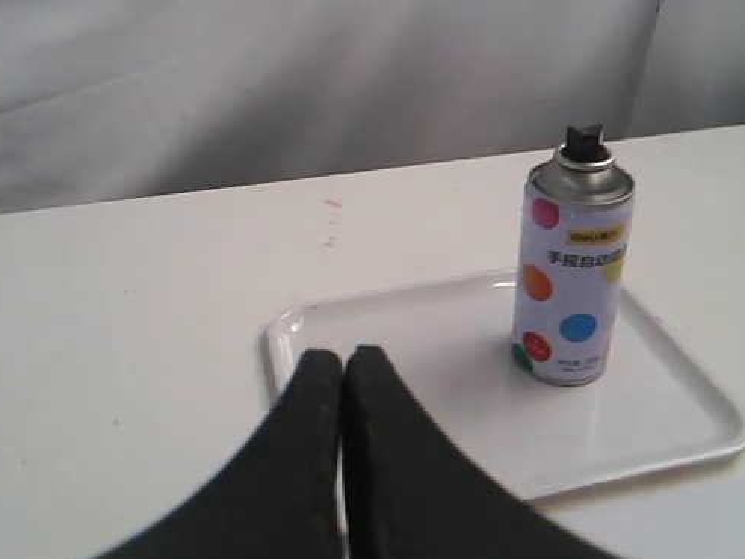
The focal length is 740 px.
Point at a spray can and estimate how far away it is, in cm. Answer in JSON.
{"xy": [576, 281], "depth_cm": 43.5}
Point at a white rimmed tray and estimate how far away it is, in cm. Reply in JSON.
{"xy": [658, 411], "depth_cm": 45.4}
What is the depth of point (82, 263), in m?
0.627
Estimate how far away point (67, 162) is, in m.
0.830
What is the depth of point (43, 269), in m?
0.623
